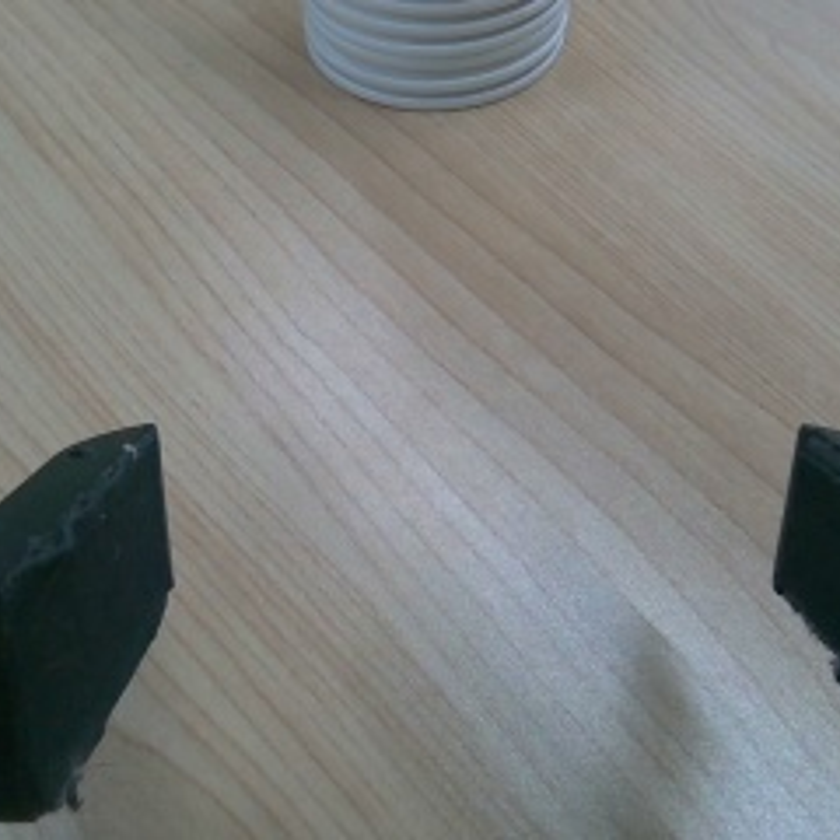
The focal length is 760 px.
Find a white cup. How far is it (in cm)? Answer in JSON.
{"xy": [418, 54], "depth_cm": 18.3}
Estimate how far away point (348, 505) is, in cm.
14.3
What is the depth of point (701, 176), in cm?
18.3
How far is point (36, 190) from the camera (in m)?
0.189
